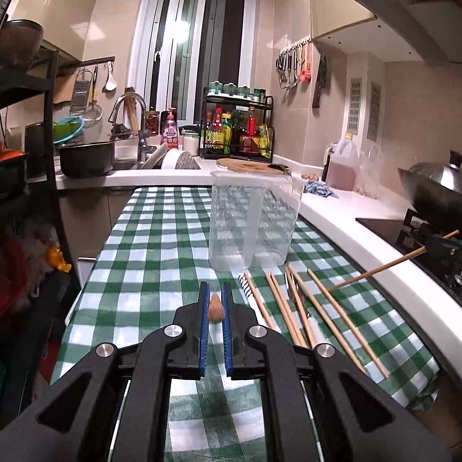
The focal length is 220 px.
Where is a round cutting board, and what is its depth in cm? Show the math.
Position in the image: (234, 165)
Opposite edges: (216, 163), (281, 171)
Apparent size = √((281 - 216)² + (171 - 163)²) = 65 px
Actual size ≈ 28.8 cm
Distance from the camera = focal length · actual size / apparent size = 220 · 28.8 / 65 = 97.5 cm
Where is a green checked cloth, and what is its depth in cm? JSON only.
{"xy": [151, 267], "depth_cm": 34.9}
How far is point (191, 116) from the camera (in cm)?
124.7
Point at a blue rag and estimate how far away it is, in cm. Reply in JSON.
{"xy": [314, 186], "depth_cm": 66.8}
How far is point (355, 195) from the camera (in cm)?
76.6
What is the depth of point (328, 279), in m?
0.35
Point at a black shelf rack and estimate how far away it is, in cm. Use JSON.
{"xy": [264, 110], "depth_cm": 119.1}
